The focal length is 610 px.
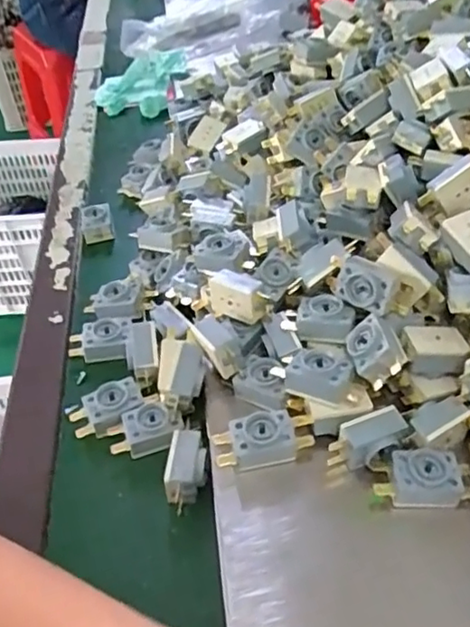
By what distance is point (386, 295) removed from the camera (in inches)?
15.08

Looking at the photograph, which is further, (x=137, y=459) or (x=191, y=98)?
(x=191, y=98)

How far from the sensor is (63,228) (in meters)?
0.593

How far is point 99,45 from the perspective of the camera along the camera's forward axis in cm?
96.2

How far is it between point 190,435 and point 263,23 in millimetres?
737

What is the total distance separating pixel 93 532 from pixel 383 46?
49.5 cm

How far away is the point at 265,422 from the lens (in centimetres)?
36.6

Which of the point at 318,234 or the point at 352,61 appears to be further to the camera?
the point at 352,61

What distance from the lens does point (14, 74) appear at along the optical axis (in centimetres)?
228.9

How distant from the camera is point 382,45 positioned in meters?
0.573

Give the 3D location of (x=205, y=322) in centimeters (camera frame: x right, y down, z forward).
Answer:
(-2.0, 0.6, 41.6)

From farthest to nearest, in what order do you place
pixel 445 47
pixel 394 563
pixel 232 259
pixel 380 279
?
pixel 445 47 > pixel 232 259 > pixel 380 279 > pixel 394 563

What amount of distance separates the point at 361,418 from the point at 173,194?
0.968 feet

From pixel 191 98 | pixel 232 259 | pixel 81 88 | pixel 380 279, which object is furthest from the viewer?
pixel 81 88

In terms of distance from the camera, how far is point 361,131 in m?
0.512

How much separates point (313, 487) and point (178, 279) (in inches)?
7.64

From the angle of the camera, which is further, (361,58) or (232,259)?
(361,58)

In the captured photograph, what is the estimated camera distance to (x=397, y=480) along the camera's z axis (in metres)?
0.337

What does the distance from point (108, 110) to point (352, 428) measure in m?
0.606

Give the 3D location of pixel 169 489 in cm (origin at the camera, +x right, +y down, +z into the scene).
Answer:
(-3.9, 10.4, 36.5)

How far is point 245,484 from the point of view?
1.178 ft

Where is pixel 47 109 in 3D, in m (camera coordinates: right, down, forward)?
(-0.712, -0.775, 2.306)

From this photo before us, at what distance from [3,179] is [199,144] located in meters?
1.412
